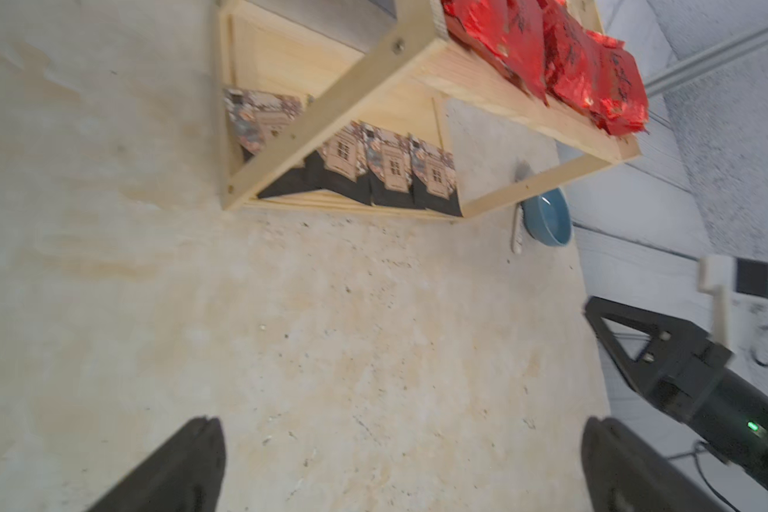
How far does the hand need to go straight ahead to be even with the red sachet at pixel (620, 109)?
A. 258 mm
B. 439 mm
A. 258 mm
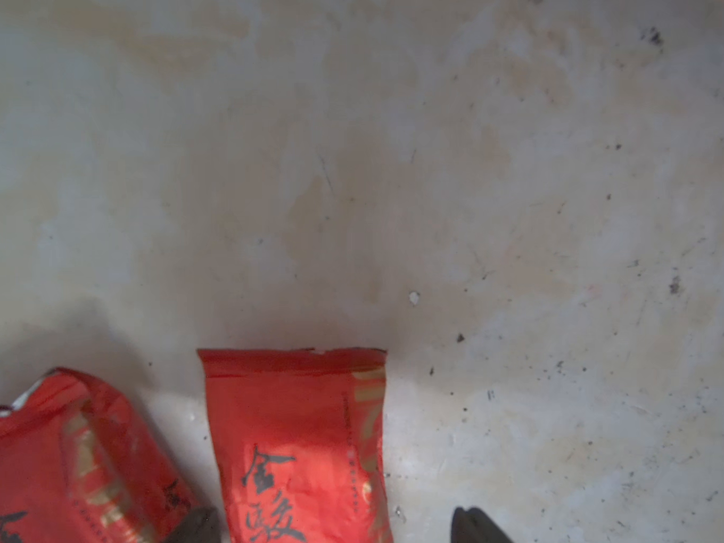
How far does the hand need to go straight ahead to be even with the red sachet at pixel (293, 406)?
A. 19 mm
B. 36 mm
A. 19 mm
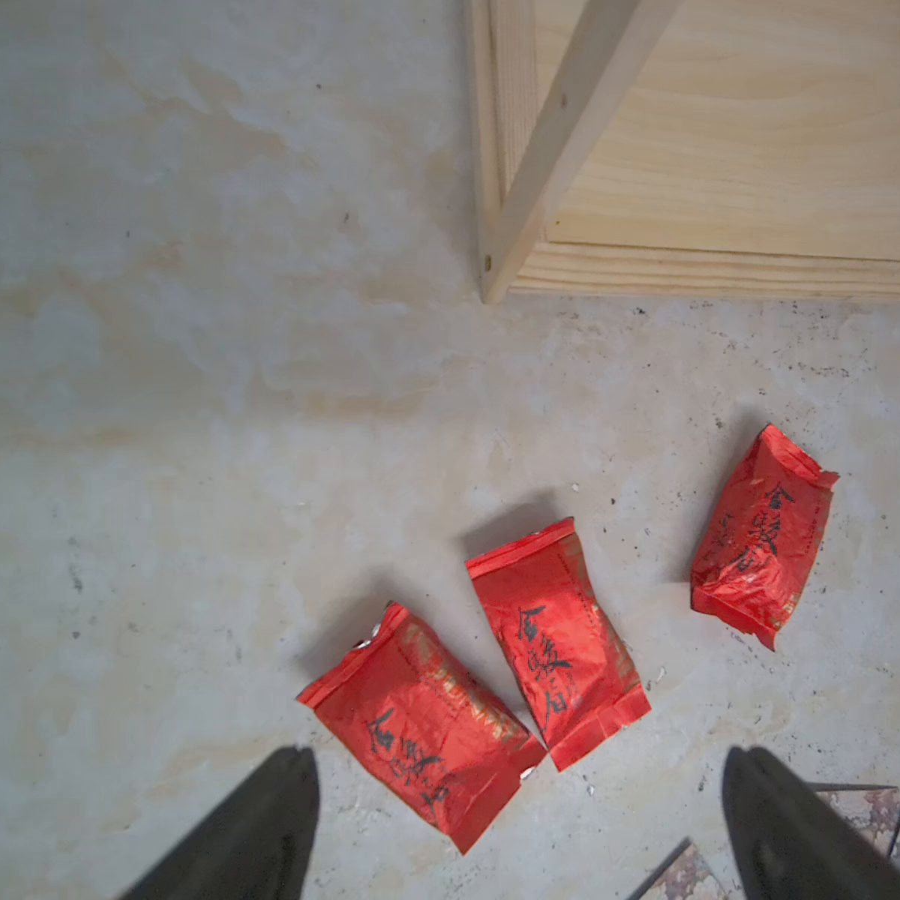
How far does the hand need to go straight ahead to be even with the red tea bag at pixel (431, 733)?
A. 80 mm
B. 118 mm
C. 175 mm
A. 80 mm
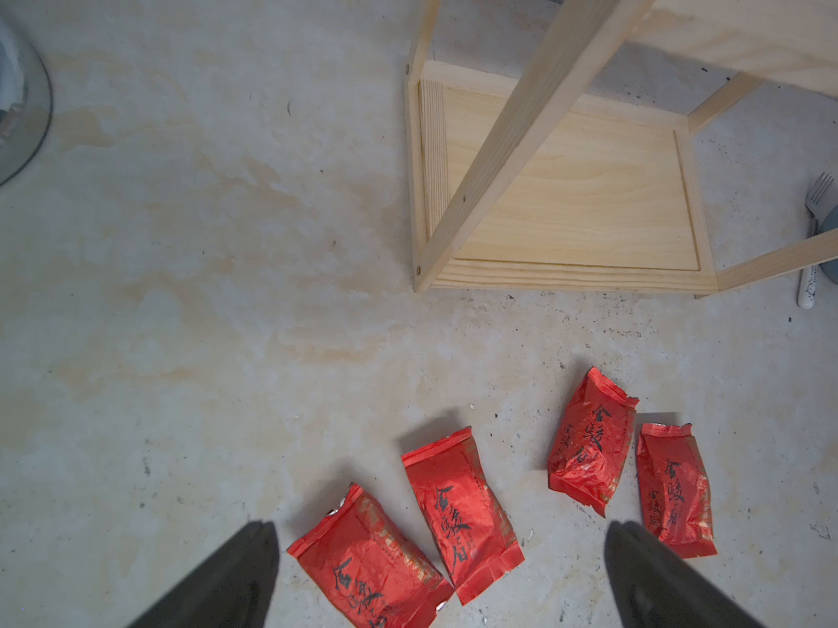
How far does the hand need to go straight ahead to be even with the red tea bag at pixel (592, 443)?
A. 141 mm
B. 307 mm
A. 141 mm
